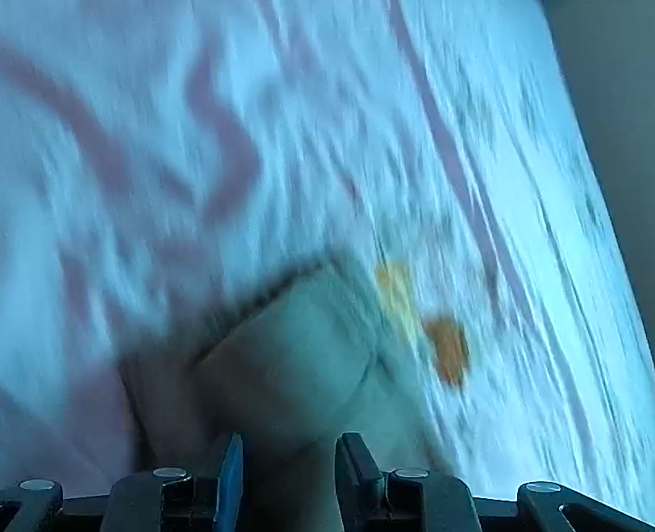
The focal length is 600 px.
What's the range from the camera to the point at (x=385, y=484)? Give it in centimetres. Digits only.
11
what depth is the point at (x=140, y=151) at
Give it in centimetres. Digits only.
25
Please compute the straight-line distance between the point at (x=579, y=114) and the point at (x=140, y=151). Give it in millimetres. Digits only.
1583
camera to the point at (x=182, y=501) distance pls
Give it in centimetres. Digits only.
10
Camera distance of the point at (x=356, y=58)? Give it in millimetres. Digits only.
411
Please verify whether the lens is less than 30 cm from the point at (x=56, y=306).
Yes.
